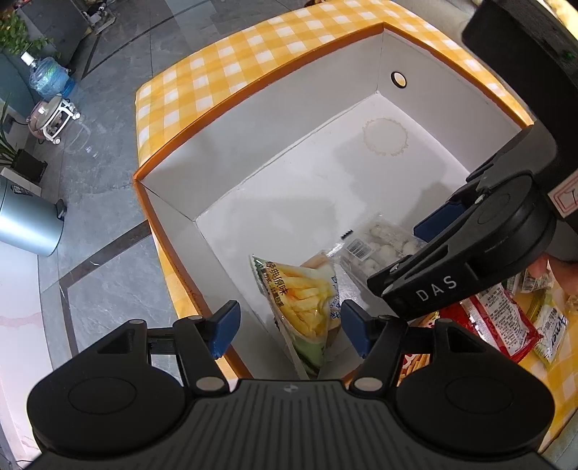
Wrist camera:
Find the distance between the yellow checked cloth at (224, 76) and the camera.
14.0 inches
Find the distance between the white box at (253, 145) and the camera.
10.0 inches
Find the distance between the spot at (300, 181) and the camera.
11.1 inches
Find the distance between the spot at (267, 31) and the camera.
14.9 inches
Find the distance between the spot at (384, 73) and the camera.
10.3 inches
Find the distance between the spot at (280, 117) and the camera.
9.6 inches
